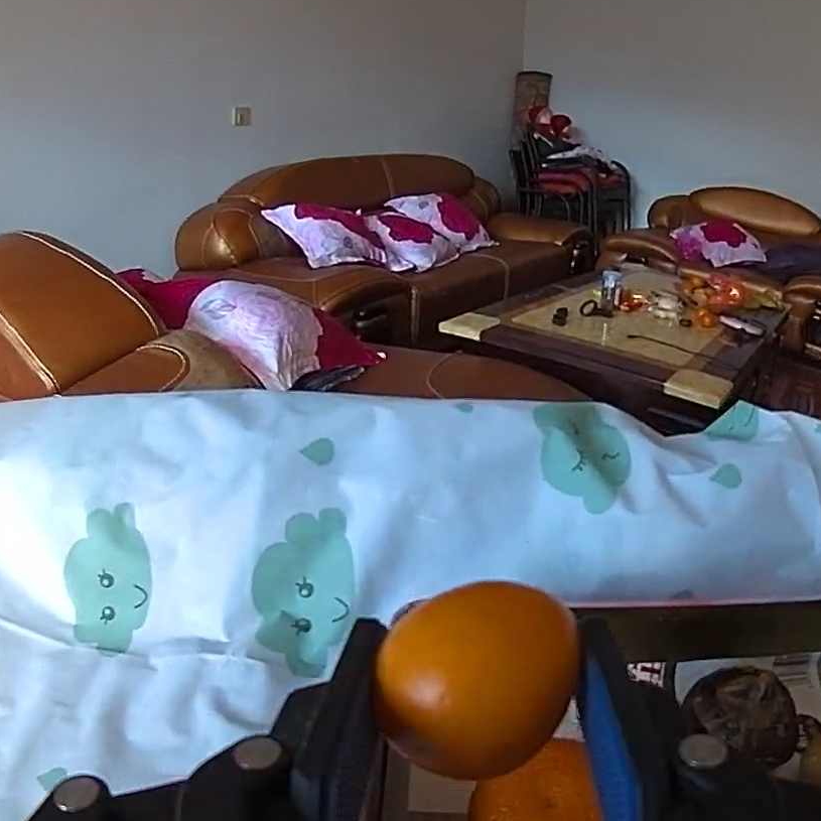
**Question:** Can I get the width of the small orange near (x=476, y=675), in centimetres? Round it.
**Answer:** Somewhere near 4cm.

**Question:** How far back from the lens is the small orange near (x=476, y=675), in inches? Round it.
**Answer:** I'd estimate 4in.

